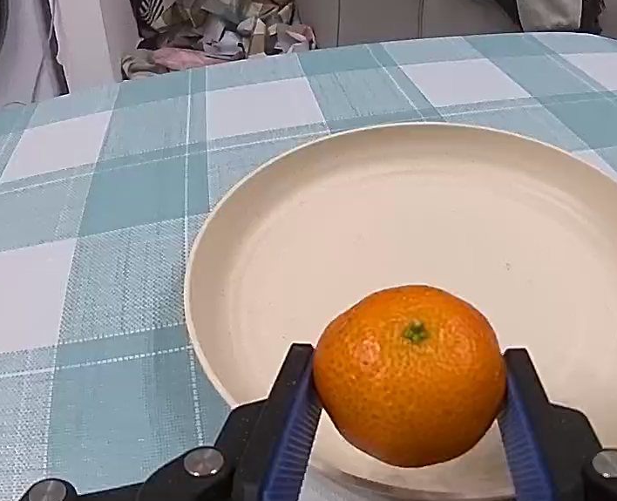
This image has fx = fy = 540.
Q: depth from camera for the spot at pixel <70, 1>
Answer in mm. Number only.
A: 1050
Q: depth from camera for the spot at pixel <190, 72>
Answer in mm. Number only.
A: 415
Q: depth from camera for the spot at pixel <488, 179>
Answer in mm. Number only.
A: 256
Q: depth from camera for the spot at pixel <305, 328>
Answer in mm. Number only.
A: 203
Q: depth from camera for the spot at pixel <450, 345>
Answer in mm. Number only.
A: 100
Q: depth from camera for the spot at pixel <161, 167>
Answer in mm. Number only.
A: 308
